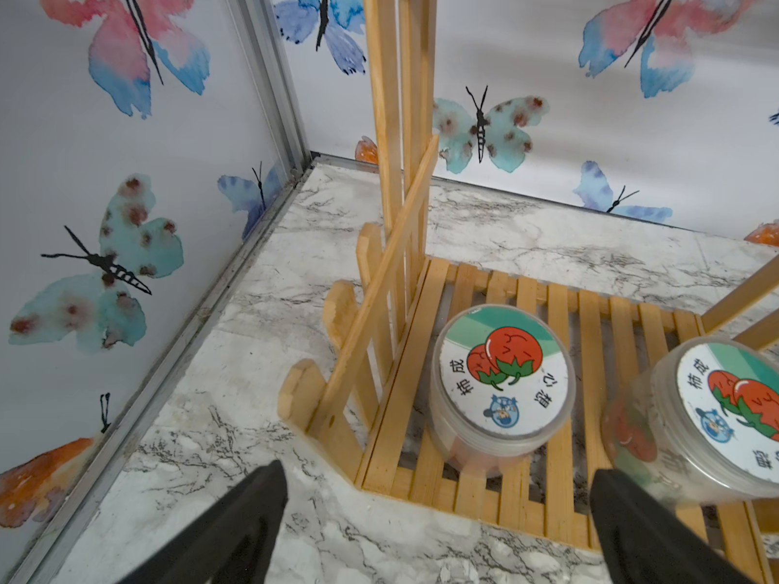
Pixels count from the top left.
Fingertips to the jar at (712,430): how far?
6.5 in

